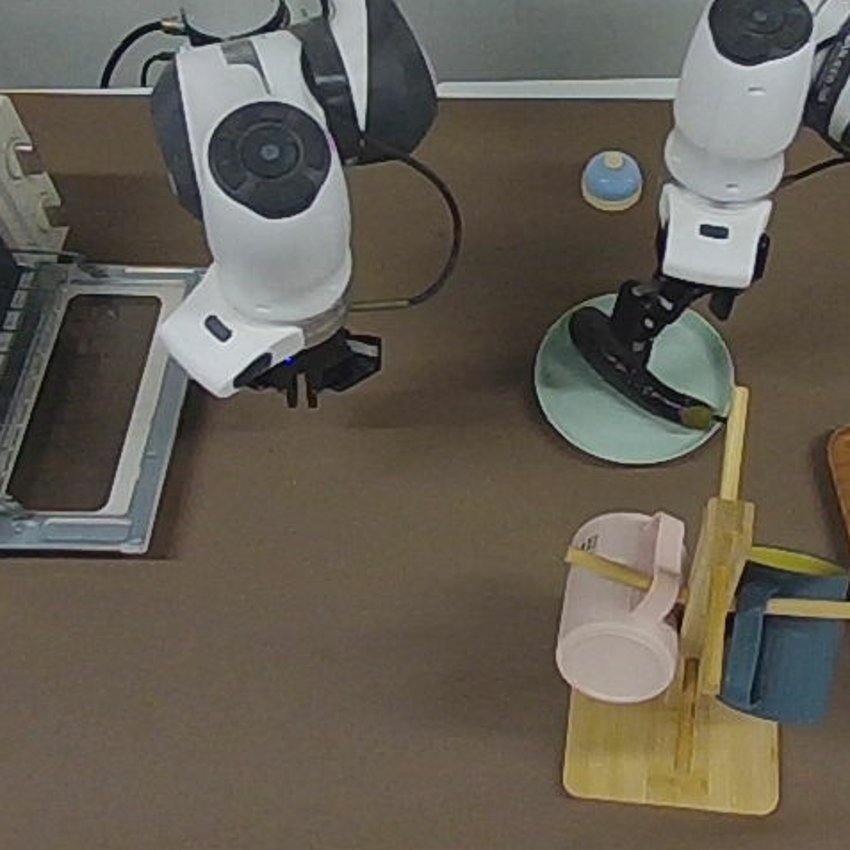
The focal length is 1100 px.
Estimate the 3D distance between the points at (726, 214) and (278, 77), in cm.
32.0
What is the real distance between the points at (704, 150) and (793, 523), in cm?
36.8
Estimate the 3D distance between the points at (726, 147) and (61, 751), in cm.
66.8
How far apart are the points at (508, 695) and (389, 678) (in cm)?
9.6
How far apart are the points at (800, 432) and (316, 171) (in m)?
0.547
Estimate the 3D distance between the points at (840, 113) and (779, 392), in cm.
33.0
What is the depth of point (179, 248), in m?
1.108
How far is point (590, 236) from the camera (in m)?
1.133
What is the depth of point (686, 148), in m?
0.748
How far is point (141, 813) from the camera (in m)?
0.805
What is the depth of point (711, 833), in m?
0.802
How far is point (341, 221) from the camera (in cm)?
66.3
